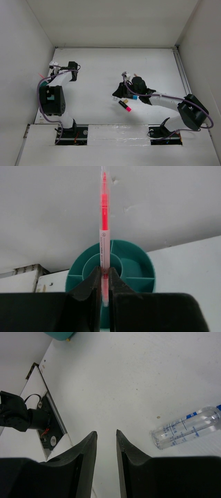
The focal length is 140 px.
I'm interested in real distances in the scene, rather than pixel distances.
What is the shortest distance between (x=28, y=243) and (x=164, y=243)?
0.343 metres

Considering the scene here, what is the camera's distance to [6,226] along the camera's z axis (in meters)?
0.284

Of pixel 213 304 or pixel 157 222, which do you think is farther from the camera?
pixel 157 222

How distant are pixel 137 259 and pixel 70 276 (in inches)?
5.18

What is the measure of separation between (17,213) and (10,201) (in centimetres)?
2.7

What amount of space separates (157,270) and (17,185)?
301 millimetres

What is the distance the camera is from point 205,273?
25.6 cm

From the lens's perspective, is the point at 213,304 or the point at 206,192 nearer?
the point at 213,304

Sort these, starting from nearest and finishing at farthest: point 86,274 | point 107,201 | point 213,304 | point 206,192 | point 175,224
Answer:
point 107,201 < point 86,274 < point 213,304 < point 206,192 < point 175,224

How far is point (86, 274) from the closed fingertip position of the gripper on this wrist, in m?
0.066

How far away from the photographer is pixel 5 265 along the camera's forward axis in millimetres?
393

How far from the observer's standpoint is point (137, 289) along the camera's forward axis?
0.203 meters

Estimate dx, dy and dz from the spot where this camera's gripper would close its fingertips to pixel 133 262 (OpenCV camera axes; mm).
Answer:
(51, 8, 135)

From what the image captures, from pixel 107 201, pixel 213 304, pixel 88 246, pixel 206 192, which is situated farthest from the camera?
pixel 88 246

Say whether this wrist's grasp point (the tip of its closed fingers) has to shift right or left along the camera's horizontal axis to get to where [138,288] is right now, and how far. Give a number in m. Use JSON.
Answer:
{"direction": "right", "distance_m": 0.047}

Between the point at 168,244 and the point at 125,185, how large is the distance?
20.2cm

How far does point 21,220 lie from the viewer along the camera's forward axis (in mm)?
276

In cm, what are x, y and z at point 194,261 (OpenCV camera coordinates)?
(16.9, 2.1, 27.4)

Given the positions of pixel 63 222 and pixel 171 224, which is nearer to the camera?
pixel 63 222

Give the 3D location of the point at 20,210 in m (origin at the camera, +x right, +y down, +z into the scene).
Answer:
(-0.175, -0.077, 0.258)

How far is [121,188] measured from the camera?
0.239 m

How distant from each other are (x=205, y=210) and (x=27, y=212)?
37.2 cm

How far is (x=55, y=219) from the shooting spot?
0.920 feet

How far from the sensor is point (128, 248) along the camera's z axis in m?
0.258

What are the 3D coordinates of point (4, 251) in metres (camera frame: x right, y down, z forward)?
(-0.279, 0.001, 0.347)

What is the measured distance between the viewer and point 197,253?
0.919ft

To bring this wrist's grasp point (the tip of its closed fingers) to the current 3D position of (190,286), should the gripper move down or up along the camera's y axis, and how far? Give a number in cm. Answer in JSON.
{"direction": "down", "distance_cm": 5.1}
